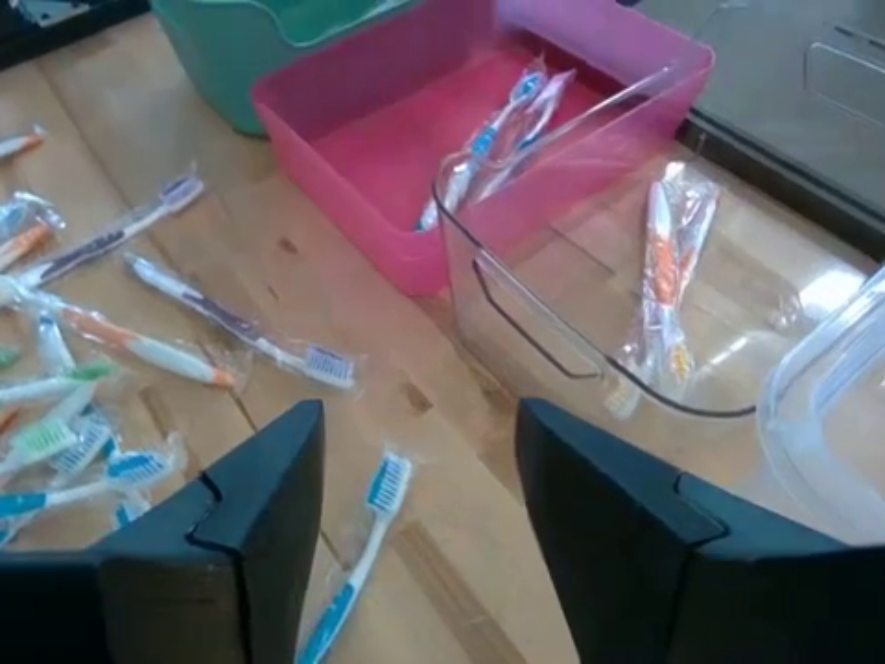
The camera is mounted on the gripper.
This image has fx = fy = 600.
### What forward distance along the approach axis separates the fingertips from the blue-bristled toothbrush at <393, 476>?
15.5 centimeters

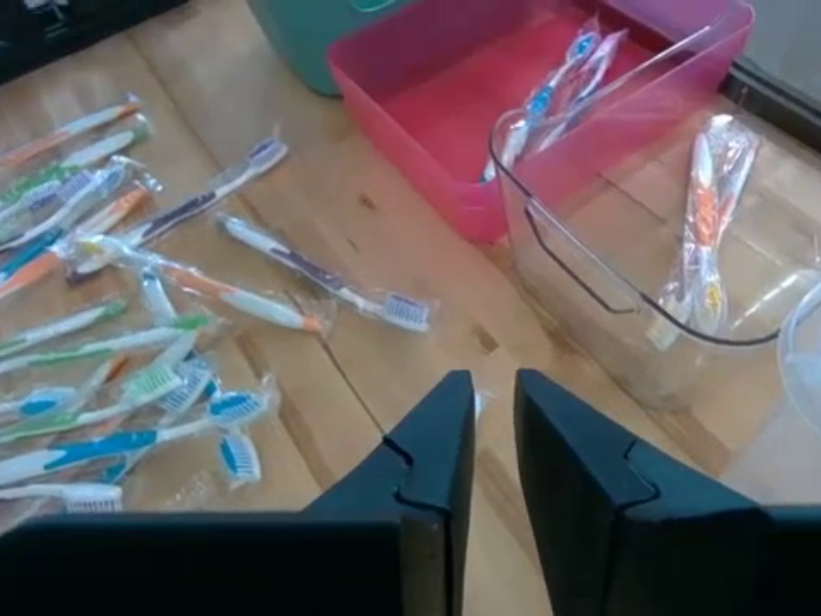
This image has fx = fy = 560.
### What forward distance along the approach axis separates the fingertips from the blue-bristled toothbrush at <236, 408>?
16.6 centimeters

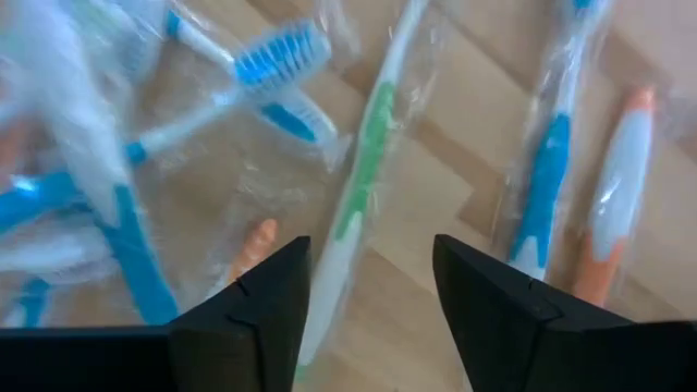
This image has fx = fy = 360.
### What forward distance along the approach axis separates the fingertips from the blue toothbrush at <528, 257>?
2.5 centimeters

